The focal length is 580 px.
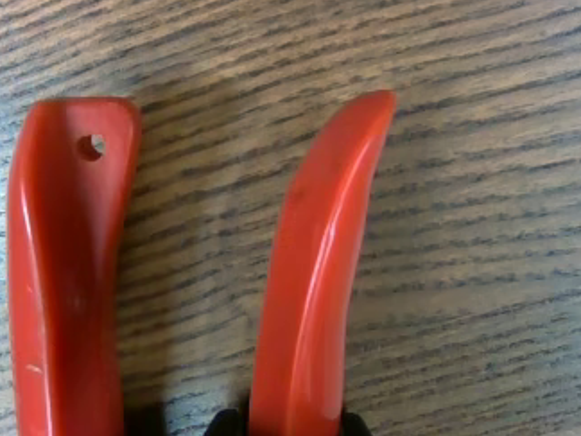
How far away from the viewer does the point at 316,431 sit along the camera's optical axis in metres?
0.080

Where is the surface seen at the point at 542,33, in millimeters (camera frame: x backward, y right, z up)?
(-83, 36, 26)

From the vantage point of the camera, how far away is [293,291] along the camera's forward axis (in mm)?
80

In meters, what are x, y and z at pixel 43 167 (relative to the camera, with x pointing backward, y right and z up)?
(-0.081, -0.034, 0.007)

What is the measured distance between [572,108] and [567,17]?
0.013 metres

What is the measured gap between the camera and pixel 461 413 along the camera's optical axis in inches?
3.78

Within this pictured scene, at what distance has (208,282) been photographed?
93 mm

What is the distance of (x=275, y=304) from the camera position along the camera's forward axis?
0.269 ft

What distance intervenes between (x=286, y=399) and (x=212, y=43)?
5.2cm

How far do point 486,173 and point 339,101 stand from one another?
0.081ft

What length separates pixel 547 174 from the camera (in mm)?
87

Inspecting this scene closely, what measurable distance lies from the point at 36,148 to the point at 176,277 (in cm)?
2.9

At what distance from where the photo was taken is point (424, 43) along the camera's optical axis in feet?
0.276

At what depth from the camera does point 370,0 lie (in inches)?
3.28

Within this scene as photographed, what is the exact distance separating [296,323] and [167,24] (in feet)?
0.154

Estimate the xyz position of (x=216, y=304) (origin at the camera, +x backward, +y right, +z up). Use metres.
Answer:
(-0.094, -0.012, -0.014)

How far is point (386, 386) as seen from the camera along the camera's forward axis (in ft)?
0.314

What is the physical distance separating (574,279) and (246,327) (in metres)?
0.052
